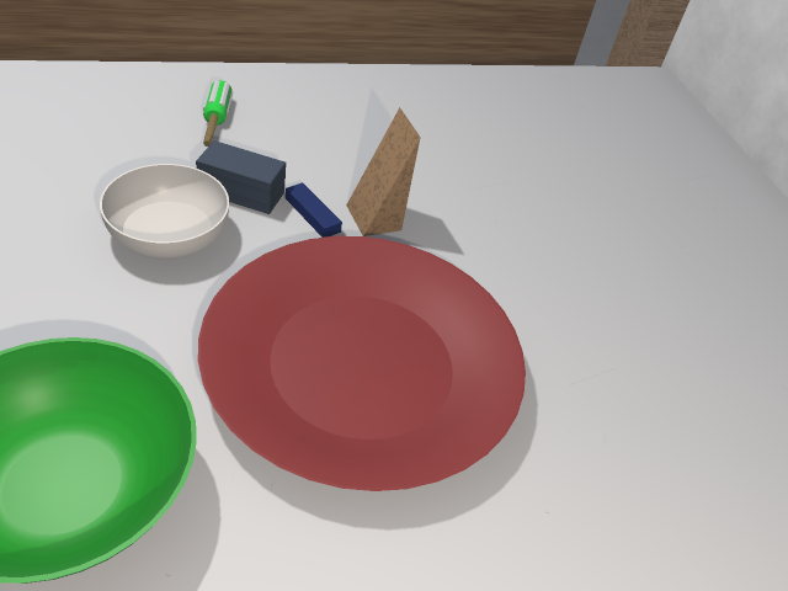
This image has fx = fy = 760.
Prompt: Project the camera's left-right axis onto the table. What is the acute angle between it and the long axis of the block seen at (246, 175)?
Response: 17 deg

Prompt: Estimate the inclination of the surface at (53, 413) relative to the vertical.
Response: 55 deg

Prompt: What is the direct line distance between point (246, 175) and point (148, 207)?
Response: 3.5 in

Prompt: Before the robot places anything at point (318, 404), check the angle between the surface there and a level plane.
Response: 0 deg

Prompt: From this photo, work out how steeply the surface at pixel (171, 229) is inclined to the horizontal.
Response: 0 deg

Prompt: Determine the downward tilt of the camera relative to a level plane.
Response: 45 deg

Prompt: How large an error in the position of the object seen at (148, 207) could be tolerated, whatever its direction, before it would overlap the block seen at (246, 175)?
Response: 0.3 in

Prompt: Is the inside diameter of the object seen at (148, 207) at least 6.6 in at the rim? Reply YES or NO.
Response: NO

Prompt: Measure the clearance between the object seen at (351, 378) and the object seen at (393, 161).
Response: 1.2 in

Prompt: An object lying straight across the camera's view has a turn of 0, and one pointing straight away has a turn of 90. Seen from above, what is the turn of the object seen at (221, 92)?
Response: 89 deg

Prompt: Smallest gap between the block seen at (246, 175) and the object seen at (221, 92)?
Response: 1.1 in

